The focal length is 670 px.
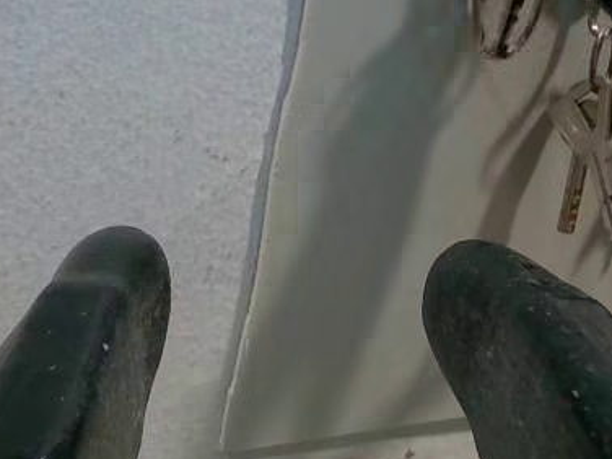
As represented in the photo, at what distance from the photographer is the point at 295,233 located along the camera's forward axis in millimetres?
213

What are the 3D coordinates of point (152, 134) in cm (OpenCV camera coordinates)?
(-4.3, -2.6, 17.9)

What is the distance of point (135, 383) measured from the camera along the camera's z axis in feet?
0.262

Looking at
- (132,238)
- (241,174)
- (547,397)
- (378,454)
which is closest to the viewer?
(547,397)

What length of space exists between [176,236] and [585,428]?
0.477ft

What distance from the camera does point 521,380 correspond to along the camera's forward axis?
0.077 m

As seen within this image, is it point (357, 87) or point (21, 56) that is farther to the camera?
point (357, 87)

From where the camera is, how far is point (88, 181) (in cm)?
17.5

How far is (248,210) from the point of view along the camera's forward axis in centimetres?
20.2

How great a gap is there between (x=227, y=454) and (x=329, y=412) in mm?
42

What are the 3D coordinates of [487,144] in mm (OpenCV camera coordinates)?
(63, -30, 234)

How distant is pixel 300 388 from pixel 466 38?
0.133 meters

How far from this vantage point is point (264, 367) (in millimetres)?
228

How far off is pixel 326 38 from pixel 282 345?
0.340 feet

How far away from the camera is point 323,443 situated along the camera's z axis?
0.844ft

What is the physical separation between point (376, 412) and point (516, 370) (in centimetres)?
19.3

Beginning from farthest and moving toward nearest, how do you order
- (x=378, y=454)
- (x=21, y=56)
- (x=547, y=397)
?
(x=378, y=454) > (x=21, y=56) > (x=547, y=397)

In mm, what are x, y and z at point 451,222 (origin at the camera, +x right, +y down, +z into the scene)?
(52, -3, 241)

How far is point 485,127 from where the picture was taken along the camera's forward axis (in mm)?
231

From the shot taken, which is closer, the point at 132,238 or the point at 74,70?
the point at 132,238

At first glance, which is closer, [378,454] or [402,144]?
[402,144]

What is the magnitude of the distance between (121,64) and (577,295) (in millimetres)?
128

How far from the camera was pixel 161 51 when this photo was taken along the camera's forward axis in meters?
0.172
